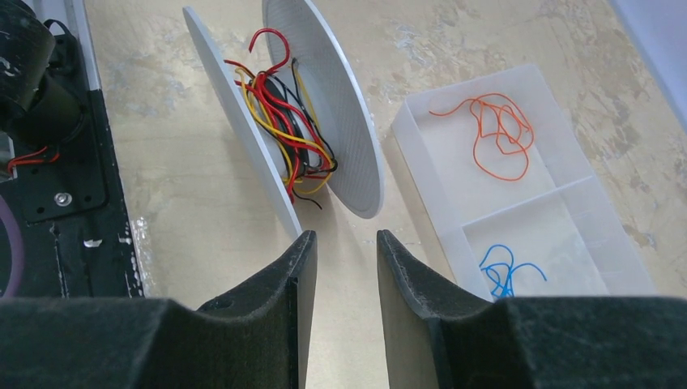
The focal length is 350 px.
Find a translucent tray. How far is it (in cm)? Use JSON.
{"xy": [544, 215], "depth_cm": 41.2}
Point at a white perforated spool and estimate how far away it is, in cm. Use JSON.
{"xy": [292, 16], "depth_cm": 23.6}
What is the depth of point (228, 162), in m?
0.376
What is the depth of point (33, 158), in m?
0.336
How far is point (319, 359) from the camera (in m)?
0.339
